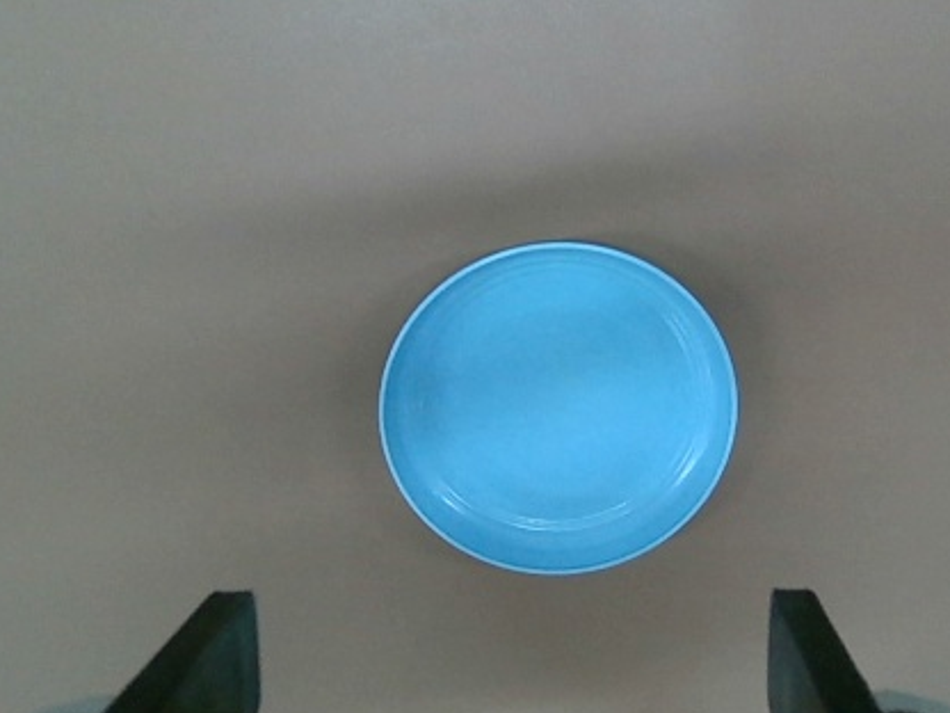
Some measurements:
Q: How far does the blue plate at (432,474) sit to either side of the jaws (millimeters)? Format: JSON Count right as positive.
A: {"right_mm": -70}
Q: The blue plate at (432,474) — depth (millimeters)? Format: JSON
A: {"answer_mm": 509}
